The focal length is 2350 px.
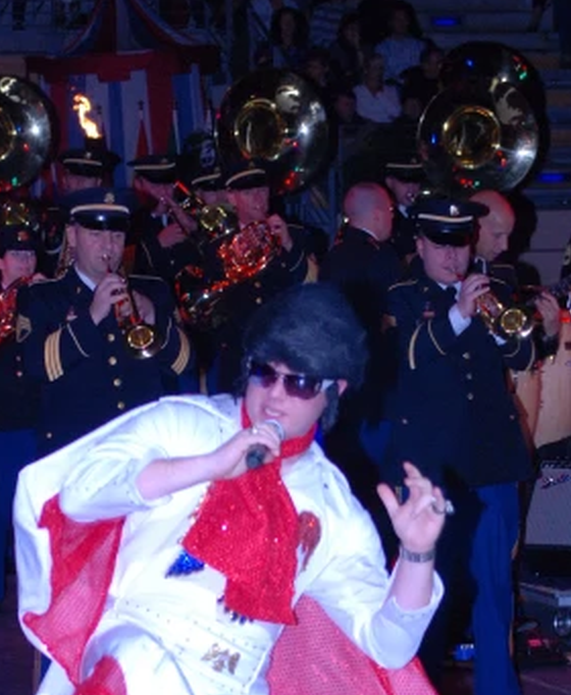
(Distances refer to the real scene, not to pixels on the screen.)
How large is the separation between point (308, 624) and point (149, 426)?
60cm

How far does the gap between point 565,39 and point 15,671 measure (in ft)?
38.4

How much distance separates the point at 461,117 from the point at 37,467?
9789 mm

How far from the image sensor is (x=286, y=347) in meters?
4.79

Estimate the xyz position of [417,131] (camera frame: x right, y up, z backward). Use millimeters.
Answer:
(884, 1450, -15923)

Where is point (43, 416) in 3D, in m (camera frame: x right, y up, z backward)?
(-0.91, -0.26, -8.81)

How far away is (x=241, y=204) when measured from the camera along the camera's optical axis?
451 inches

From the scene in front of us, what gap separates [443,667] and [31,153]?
6.93 metres

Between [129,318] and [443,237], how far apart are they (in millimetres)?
1196

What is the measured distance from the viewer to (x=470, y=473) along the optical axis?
28.0 ft

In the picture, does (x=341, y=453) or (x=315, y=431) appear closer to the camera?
(x=315, y=431)

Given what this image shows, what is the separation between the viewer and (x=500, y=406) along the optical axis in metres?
8.60

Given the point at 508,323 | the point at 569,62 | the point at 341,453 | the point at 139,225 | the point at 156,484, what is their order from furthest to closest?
the point at 569,62 → the point at 139,225 → the point at 341,453 → the point at 508,323 → the point at 156,484

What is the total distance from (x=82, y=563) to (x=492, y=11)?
52.8ft

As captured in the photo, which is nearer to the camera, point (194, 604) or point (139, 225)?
point (194, 604)

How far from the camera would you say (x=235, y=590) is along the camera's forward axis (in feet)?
15.8

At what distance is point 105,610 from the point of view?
4929 mm

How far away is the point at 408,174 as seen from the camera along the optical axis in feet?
42.2

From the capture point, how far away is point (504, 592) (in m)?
8.60

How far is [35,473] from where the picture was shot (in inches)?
197

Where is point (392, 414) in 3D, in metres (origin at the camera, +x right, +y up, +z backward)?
(0.40, -0.25, -8.76)

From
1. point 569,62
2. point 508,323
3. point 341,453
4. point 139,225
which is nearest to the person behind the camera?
point 508,323

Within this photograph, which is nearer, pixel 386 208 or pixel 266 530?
pixel 266 530
